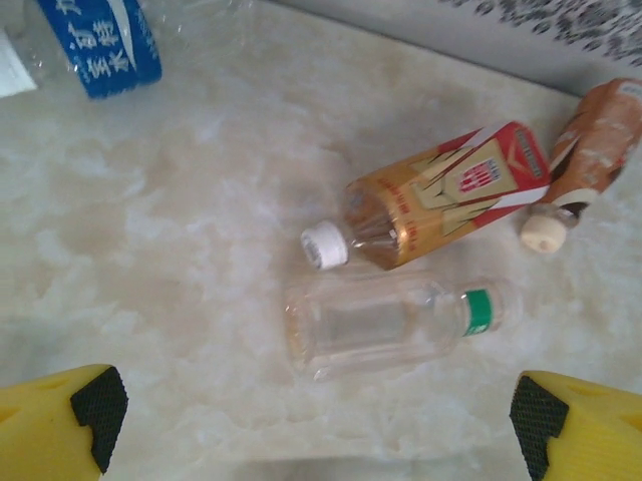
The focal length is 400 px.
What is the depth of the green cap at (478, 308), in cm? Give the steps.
Real size ≈ 2.9 cm
Opposite edges: (478, 290), (478, 333)
Apparent size = 333 - 290 = 43 px
Depth = focal length · real size / apparent size = 400 · 2.9 / 43 = 27.0 cm
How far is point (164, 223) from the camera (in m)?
0.258
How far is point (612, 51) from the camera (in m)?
0.361
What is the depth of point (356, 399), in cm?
27.7
